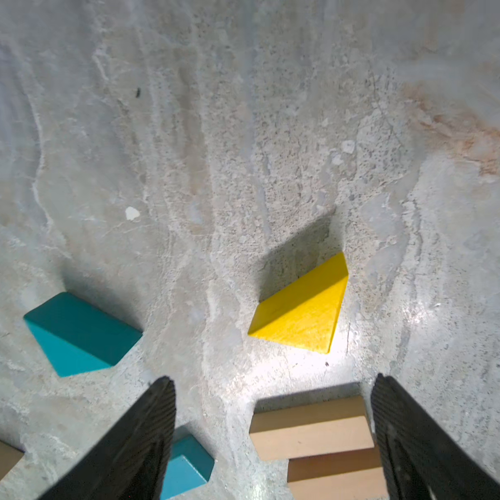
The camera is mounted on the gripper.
Operator: how far to the yellow block at (x=296, y=316) from gripper tips in each direction
(in centimetres) No need to be exact.
Robot: Right: 1 centimetre; up: 0 centimetres; forward: 4 centimetres
Operator: What lateral correction lines the TCP up with the tan bar at (x=324, y=428)?
(a) right: 3 centimetres
(b) left: 3 centimetres
Robot: (a) right: 3 centimetres
Operator: Work out how far the teal wedge-shaped block at (x=85, y=339) is from the camera's viewpoint.
(a) 31 centimetres
(b) 9 centimetres
(c) 16 centimetres
Robot: (c) 16 centimetres
Operator: How should I move, left or right, to get my gripper in line with the teal wedge-shaped block at (x=85, y=339)?
(a) right
(b) left
Robot: (b) left
